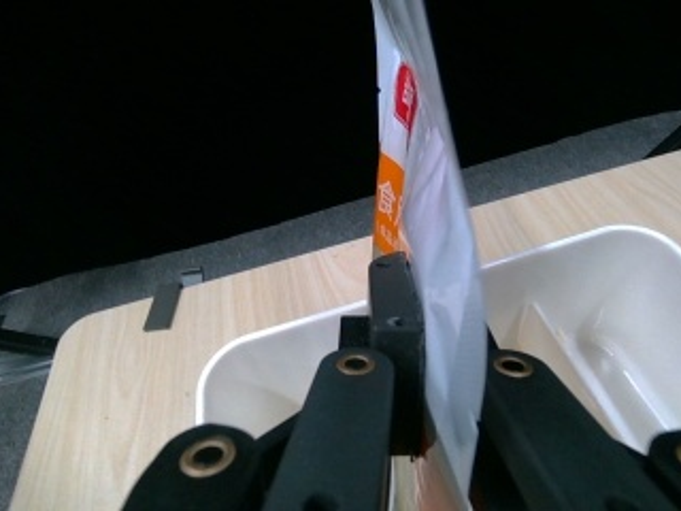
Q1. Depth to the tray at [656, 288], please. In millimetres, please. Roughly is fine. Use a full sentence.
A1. The range from the camera to the tray at [656, 288] is 227 mm.

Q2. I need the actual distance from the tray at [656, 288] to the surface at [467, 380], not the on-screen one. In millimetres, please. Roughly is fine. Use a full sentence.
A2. The straight-line distance between the tray at [656, 288] and the surface at [467, 380] is 212 mm.

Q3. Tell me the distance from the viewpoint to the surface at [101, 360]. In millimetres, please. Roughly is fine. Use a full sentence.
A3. The surface at [101, 360] appears at a camera distance of 356 mm.

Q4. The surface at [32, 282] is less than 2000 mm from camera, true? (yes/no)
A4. yes

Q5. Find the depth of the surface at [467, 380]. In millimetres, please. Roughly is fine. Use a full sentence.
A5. The picture puts the surface at [467, 380] at a depth of 69 mm.

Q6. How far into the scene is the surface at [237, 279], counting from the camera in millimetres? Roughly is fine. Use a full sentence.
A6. The surface at [237, 279] appears at a camera distance of 387 mm.

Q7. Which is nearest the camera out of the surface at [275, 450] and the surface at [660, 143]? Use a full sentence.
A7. In the comparison between the surface at [275, 450] and the surface at [660, 143], the closer to the camera is the surface at [275, 450].

